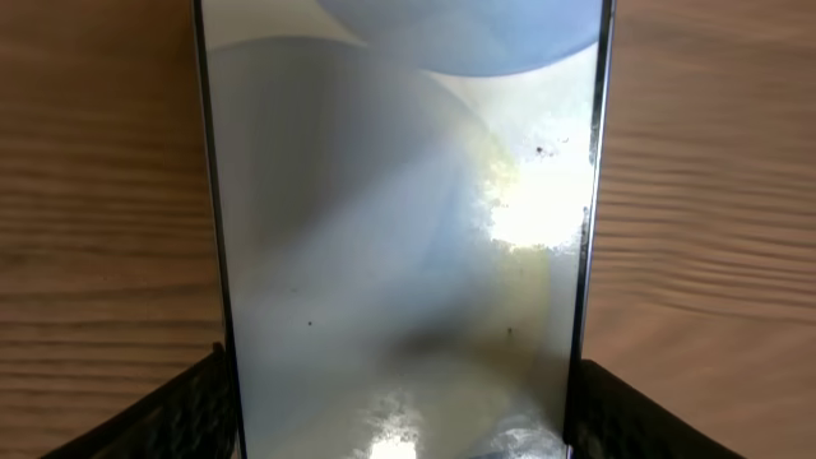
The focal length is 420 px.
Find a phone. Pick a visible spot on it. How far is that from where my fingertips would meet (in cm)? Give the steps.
Where the fingertips would meet: pixel (404, 376), depth ≈ 9.5 cm
Phone: pixel (403, 112), depth ≈ 7.6 cm
Forward = object depth − fingertip depth = 7.6 − 9.5 = -1.9 cm
Right of the fingertips ≈ 0.0 cm
Down from the fingertips ≈ -5.5 cm
Distance = √(forward² + right² + down²) = √((-1.9)² + 0.0² + (-5.5)²) = 5.8 cm
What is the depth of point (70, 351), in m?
0.14
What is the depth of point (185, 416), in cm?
7.1
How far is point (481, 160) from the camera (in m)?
0.08
